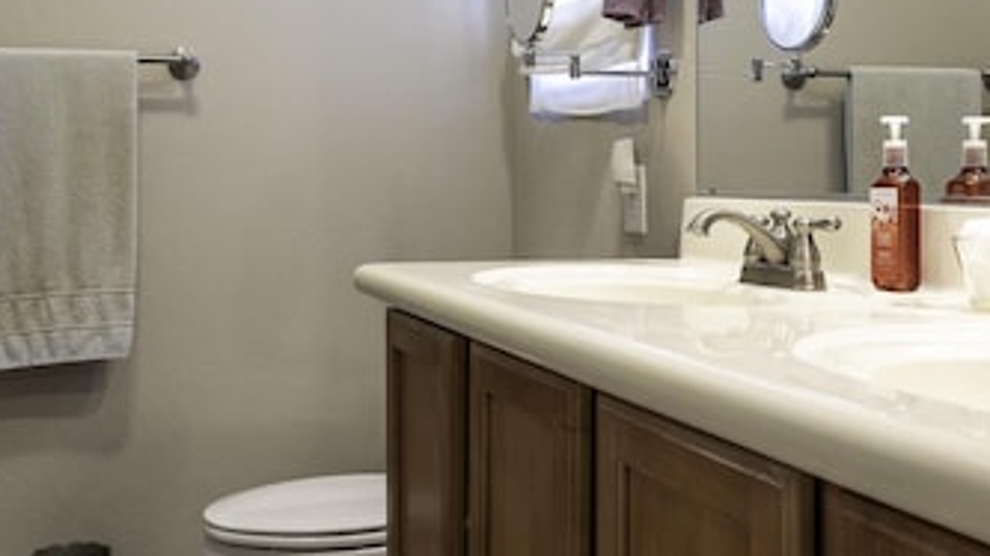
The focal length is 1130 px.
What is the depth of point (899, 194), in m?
1.417
